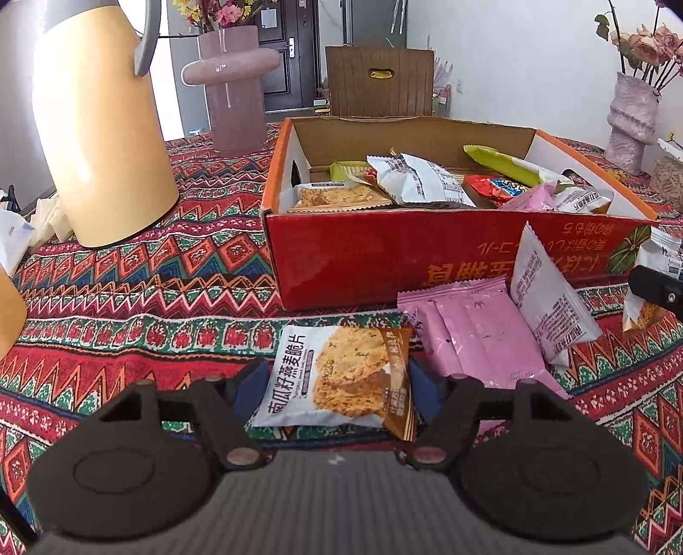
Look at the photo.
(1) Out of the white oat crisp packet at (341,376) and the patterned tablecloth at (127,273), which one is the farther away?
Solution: It would be the patterned tablecloth.
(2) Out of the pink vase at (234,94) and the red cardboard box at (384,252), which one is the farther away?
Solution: It would be the pink vase.
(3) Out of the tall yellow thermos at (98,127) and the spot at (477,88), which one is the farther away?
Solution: It would be the spot at (477,88).
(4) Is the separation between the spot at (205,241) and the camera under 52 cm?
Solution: Yes
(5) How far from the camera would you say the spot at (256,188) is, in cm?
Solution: About 33.7 cm.
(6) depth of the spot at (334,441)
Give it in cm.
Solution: About 13.5 cm from the camera.
